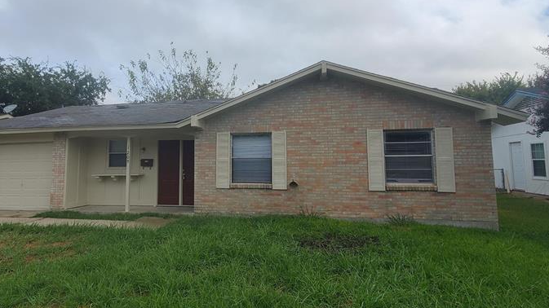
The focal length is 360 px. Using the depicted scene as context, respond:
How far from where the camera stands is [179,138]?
35.1ft

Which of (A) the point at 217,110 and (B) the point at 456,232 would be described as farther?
(A) the point at 217,110

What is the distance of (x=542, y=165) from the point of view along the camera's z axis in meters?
15.4

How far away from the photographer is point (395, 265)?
15.7 ft

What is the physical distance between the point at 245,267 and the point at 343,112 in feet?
16.3

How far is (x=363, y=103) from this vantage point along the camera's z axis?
8462 millimetres

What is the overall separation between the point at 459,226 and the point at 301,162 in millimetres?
3461

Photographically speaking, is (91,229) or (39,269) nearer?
(39,269)

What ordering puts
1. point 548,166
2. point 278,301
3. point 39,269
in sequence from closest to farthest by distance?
point 278,301 → point 39,269 → point 548,166

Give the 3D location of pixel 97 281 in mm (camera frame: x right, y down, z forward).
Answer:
(-2092, 1495, 4165)

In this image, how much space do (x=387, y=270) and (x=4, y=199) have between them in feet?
37.0

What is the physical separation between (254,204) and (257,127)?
1.88 m

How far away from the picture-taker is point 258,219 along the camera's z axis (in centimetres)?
798

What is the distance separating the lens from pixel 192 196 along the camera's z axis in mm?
10778

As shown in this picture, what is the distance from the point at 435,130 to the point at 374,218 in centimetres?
230

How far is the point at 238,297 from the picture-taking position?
3.71 metres

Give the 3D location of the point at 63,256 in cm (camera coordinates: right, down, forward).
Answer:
(-326, 157, 535)

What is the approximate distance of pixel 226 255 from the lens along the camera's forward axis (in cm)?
501

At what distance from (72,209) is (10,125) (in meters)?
3.22

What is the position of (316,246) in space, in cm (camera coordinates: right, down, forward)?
(60, 137, 567)

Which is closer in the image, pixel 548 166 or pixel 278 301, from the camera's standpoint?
pixel 278 301

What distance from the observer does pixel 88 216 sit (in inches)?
352

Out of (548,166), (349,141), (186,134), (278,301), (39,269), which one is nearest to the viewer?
(278,301)
